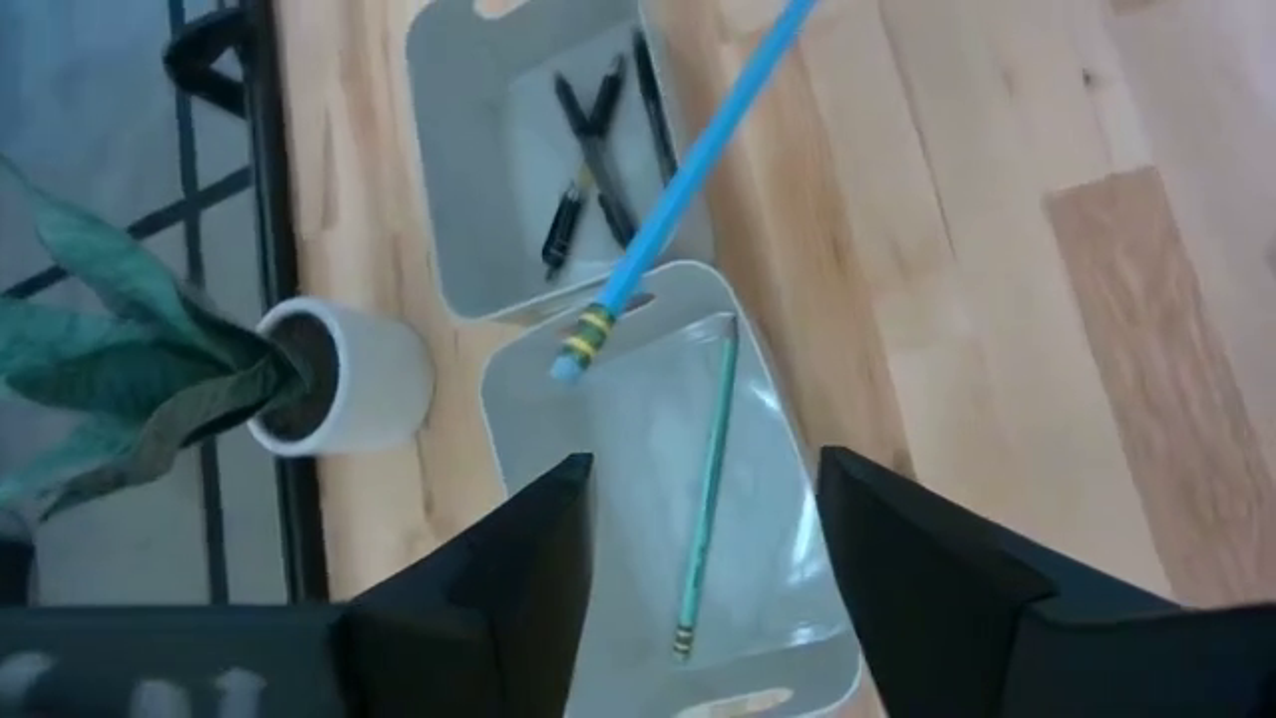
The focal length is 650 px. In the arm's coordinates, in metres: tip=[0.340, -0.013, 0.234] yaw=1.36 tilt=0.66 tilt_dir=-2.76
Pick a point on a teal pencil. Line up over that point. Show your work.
Teal pencil: pixel (710, 477)
Spot straight below the gripper: (855, 483)
Offset right in the picture ≈ -0.074 m
Offset up in the picture ≈ 0.004 m
Picture right, in the arm's axes = (cos(yaw), sin(yaw)) = (cos(1.36), sin(1.36)) = (0.209, 0.978)
Picture up, in the arm's axes = (-sin(yaw), cos(yaw)) = (-0.978, 0.209)
Move = offset right × picture right + offset up × picture up = -0.074 × (0.209, 0.978) + 0.004 × (-0.978, 0.209) = (-0.019, -0.072) m
New position = tip + move = (0.340, -0.013) + (-0.019, -0.072) = (0.321, -0.085) m
Distance to move = √((-0.019)² + (-0.072)²) = 0.074 m
Lined up before moving (within 0.02 m)? 0.074 ≥ 0.02, so no
